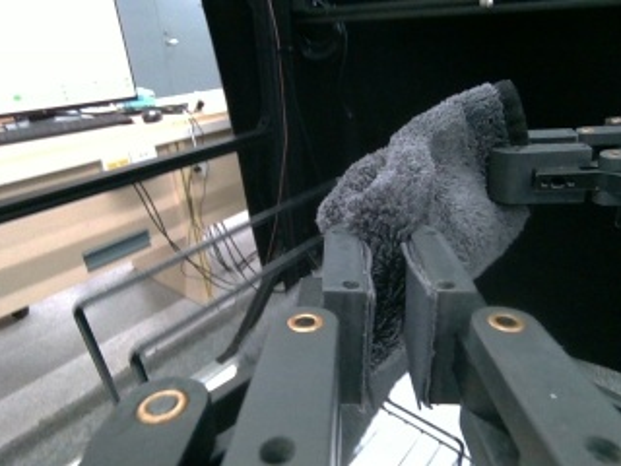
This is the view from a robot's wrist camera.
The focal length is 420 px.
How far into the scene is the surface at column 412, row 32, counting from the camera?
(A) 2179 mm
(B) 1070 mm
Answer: B
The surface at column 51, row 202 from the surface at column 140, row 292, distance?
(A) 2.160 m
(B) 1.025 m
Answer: B
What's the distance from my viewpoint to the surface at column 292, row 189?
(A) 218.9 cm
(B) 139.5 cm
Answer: B
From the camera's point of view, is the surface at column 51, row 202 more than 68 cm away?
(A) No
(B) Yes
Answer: B
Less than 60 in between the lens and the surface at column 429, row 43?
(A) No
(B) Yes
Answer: B
